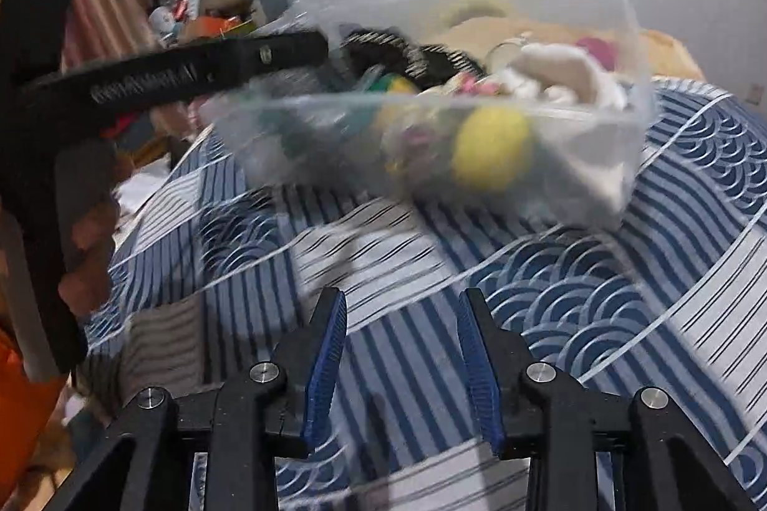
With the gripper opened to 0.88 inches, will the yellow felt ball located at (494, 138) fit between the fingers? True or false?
False
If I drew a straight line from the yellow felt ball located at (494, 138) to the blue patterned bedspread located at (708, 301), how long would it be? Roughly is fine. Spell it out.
Five inches
